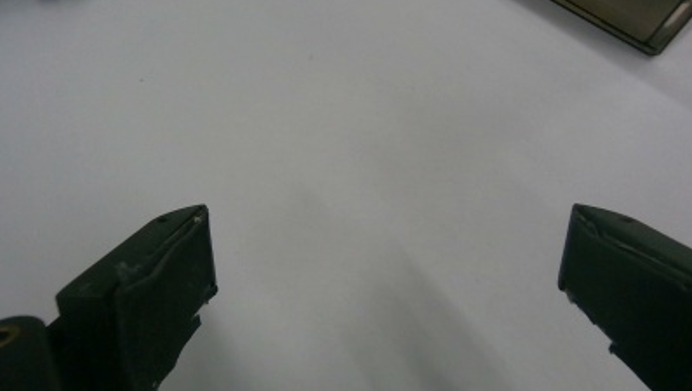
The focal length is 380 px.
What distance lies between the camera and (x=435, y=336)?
139mm

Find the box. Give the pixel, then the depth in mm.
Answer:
(635, 11), 205 mm

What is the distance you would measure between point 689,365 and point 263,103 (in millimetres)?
184

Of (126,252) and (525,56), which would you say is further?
(525,56)

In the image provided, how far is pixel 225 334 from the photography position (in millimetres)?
141

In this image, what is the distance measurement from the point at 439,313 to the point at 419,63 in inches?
5.36

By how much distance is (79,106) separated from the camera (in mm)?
197

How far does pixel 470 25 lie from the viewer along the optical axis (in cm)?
22.6

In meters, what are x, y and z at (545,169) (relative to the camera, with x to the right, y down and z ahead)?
(0.093, -0.012, 0.174)

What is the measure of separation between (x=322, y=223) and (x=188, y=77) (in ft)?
0.379

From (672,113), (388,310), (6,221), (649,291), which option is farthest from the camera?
(672,113)

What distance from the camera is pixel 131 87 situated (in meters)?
0.202

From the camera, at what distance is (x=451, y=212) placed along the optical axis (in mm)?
164

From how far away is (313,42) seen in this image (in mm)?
219

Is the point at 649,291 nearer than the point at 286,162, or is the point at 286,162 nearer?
the point at 649,291

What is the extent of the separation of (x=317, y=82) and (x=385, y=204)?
0.081 meters

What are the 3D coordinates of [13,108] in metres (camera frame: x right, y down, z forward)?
(-0.170, -0.044, 0.196)

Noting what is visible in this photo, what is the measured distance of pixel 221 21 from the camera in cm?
22.9
